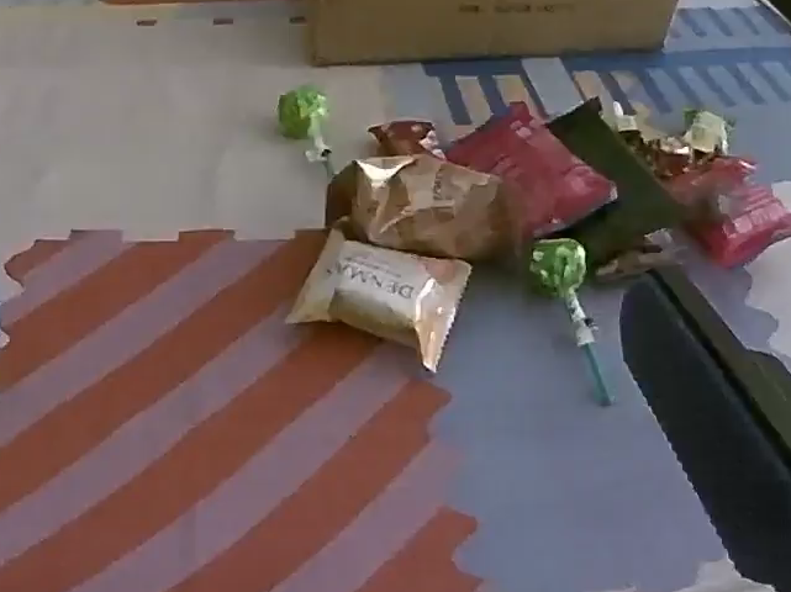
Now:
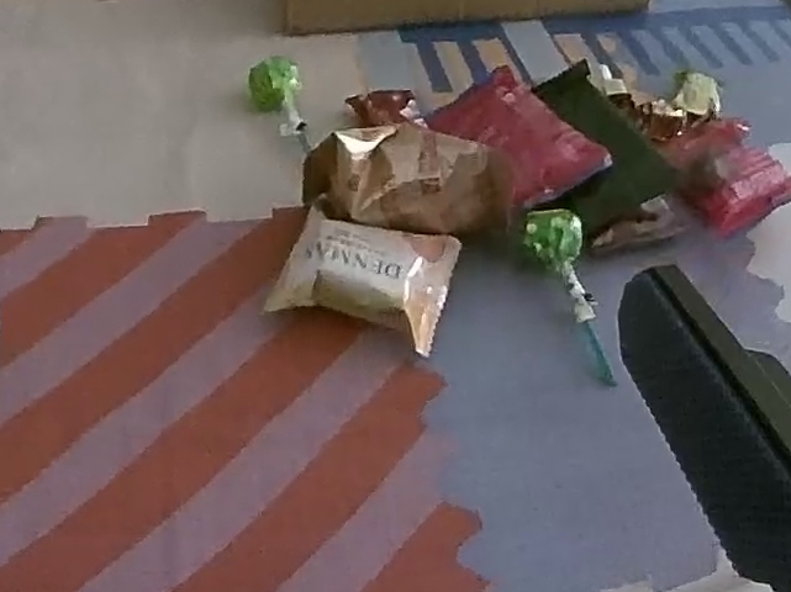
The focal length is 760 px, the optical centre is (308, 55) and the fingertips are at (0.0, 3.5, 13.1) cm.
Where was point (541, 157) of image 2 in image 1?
[552, 189]
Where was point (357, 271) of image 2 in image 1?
[373, 291]
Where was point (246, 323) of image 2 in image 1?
[267, 335]
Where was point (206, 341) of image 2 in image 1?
[230, 350]
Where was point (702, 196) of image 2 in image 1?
[706, 230]
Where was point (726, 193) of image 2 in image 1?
[727, 228]
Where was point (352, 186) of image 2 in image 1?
[371, 211]
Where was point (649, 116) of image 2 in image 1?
[658, 153]
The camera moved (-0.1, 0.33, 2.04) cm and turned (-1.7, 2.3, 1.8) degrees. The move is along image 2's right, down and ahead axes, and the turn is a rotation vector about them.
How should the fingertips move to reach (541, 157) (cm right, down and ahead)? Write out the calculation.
In image 1: (552, 189)
Lens distortion: too large to triangulate
Estimated depth ≈ 30.4 cm
Right of the camera ≈ 9.7 cm
Down from the camera ≈ 4.2 cm
Offset = (right, down, depth) − fingertips = (9.7, 4.2, 30.4) − (0.0, 3.5, 13.1) = (9.7, 0.7, 17.3) cm
Is that point where the fingertips would close? no
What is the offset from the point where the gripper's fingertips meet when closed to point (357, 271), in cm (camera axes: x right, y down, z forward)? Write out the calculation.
In image 1: (373, 291)
Lens distortion: small
With the camera's turn undone = (373, 291) rotated by (1.7, -2.3, -1.8) degrees = (349, 264)
Shift in x = 349 − 357 = -8 px, too small to triangulate
Estimated depth ≈ 25.7 cm
Right of the camera ≈ 1.7 cm
Down from the camera ≈ 7.5 cm
Offset = (right, down, depth) − fingertips = (1.7, 7.5, 25.7) − (0.0, 3.5, 13.1) = (1.7, 4.0, 12.6) cm
Is that point where the fingertips would close? no
